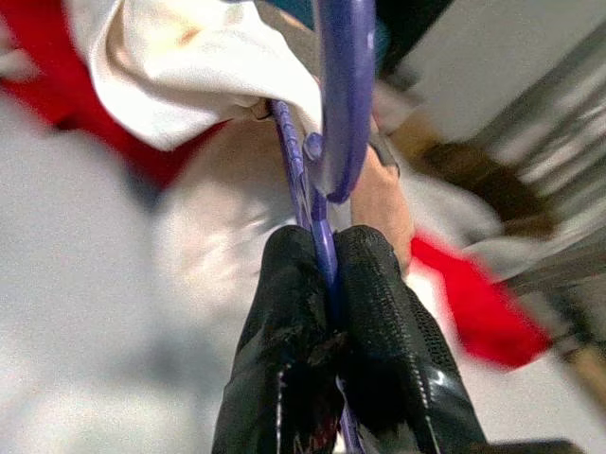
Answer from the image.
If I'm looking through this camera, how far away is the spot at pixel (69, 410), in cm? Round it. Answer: 15
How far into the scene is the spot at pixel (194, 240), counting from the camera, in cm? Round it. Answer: 24
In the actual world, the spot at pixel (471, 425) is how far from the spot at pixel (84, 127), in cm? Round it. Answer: 27
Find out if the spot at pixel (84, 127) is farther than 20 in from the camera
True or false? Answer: false
